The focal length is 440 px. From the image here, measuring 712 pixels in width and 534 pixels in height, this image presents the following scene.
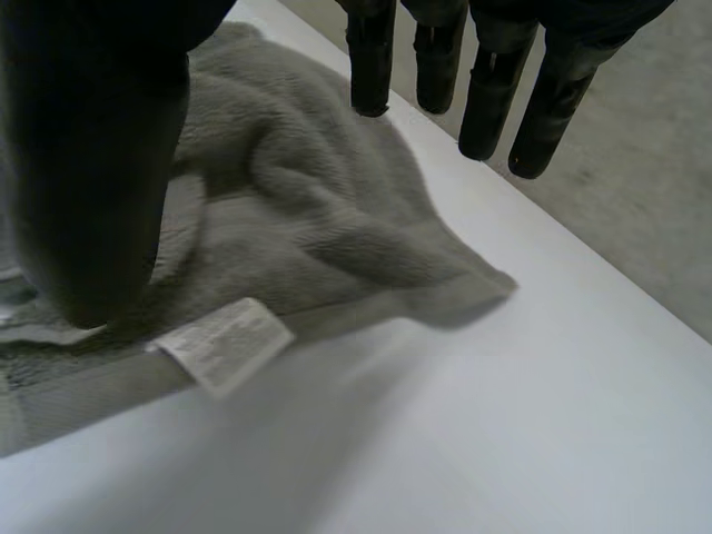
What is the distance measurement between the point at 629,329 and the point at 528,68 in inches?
15.63

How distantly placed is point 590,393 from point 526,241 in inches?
8.86

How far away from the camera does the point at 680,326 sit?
0.58 metres

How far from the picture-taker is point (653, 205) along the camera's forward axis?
59.7cm

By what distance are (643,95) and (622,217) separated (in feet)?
0.54

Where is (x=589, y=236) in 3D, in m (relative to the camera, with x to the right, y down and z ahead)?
(0.356, -0.040, 0.654)

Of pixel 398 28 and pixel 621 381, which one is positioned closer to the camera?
pixel 621 381

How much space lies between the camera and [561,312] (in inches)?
18.68

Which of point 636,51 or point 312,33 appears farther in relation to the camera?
point 312,33

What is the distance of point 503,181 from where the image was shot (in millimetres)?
687

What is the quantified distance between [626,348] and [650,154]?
0.28 m

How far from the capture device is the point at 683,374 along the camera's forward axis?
493 millimetres

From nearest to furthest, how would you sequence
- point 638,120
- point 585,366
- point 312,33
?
1. point 585,366
2. point 638,120
3. point 312,33

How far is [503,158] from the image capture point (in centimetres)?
69.6

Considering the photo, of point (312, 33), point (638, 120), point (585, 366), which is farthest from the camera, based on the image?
point (312, 33)

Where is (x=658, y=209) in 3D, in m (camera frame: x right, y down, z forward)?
(0.420, -0.074, 0.595)

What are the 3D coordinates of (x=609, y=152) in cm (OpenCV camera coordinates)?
(36.3, -15.6, 61.4)

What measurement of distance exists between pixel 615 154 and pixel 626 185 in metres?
0.05

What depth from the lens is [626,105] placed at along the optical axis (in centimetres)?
58.8

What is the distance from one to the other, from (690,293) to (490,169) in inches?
12.89

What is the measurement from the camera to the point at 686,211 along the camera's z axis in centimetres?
57.8

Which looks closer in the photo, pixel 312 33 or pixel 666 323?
pixel 666 323

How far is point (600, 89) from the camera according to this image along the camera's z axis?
60.1 cm
